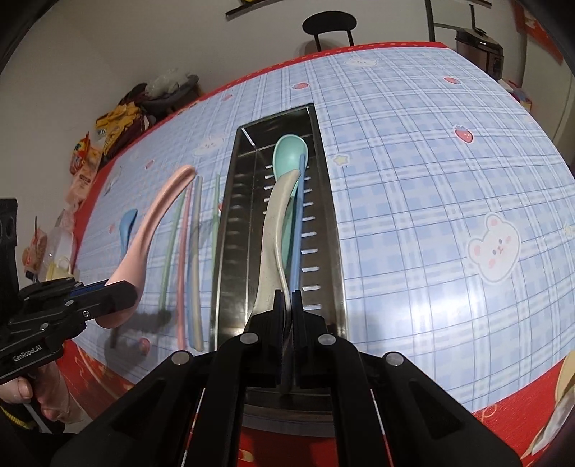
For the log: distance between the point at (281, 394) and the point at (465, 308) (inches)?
6.0 inches
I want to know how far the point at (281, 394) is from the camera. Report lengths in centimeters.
13.3 centimeters
